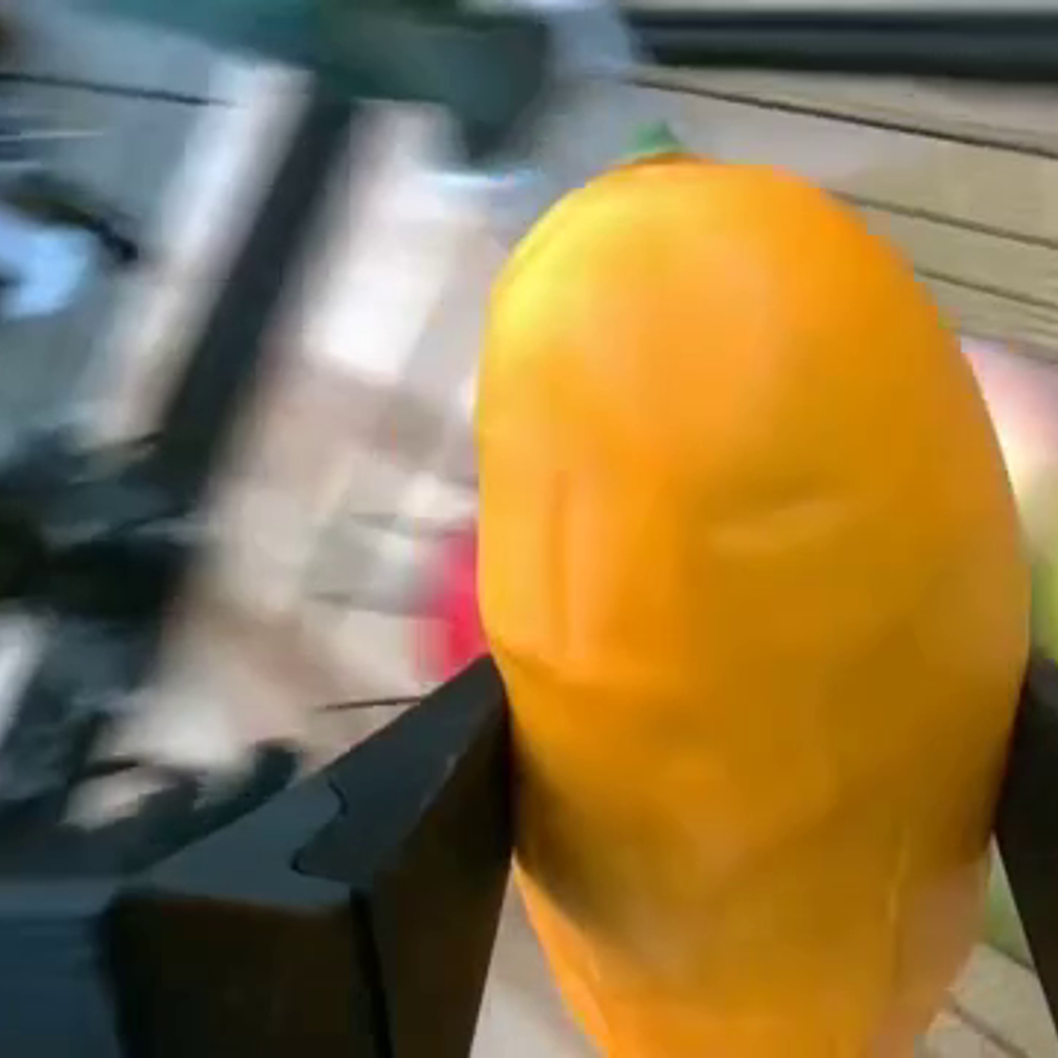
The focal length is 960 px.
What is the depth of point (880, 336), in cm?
7.8
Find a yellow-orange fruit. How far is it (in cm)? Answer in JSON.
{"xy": [750, 592], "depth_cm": 7.7}
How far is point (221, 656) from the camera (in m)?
0.548
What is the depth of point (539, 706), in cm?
8.6
